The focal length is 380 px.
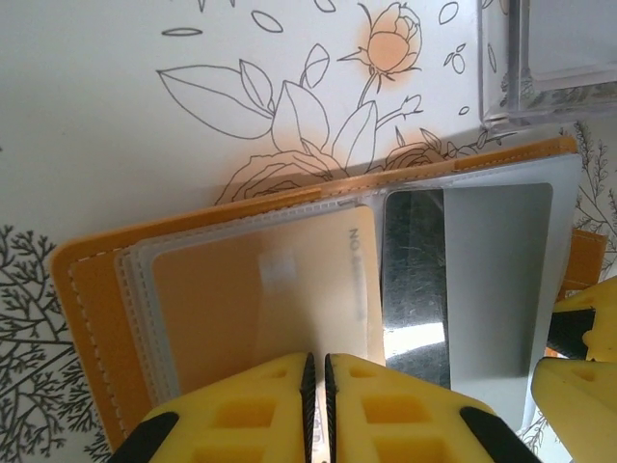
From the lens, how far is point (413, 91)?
104 millimetres

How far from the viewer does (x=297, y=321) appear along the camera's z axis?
0.090m

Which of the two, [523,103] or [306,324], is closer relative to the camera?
[306,324]

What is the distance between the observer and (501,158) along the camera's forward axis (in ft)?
0.390

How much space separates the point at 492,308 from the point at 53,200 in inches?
4.58

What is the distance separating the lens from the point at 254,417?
7.1 centimetres

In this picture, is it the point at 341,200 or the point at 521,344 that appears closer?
the point at 341,200

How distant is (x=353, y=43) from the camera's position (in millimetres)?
94

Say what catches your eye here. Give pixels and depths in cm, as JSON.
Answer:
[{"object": "beige card", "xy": [289, 289], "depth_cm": 8.8}]

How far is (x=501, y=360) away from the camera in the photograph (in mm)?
119

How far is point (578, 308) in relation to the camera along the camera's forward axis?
0.418 feet

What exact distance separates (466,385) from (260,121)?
3.93 inches

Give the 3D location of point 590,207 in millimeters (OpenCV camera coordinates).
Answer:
(115, -10, 153)

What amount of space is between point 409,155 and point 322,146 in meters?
0.028

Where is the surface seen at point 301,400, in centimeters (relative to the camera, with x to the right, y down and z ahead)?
(-0.2, 3.1, 6.8)

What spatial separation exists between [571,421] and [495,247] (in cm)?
5.2

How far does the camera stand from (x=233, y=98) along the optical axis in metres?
0.083

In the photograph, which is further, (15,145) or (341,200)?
(341,200)
